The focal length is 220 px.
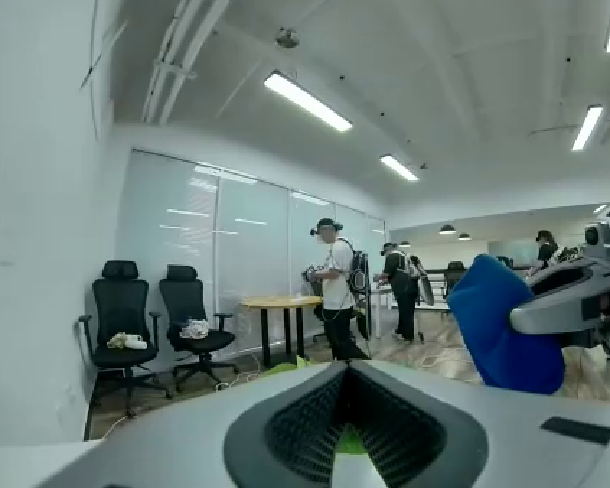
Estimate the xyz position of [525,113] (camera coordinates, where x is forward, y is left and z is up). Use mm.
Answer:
(2226, -3537, 2320)

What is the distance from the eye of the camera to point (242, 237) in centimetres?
283.0

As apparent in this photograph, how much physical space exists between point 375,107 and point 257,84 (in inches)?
73.56

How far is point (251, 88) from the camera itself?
102.50 inches

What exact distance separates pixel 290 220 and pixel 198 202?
4.423 feet

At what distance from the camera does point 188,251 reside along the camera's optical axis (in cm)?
236.8

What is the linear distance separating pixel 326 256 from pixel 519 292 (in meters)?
3.648

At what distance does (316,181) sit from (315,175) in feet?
0.356

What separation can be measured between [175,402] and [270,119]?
3.654 meters

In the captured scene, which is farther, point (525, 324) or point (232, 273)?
point (232, 273)

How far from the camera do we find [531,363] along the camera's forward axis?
10.3cm

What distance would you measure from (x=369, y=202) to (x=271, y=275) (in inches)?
120.12

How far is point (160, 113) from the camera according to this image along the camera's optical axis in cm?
206.8

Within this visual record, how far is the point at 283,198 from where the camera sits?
10.836 feet

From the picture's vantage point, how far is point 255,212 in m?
2.986

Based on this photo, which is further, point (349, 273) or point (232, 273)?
point (232, 273)

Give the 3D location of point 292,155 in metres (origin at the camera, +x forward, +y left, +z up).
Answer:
(3.473, 0.234, 1.444)

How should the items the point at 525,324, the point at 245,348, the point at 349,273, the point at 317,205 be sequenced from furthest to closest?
the point at 317,205 > the point at 245,348 > the point at 349,273 > the point at 525,324

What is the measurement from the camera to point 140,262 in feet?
6.623

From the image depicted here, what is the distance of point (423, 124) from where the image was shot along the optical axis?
3323 mm

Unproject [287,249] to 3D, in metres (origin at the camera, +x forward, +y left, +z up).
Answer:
(3.260, 0.258, -0.074)

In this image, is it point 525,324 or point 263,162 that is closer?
point 525,324

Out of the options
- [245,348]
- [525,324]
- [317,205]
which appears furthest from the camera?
[317,205]
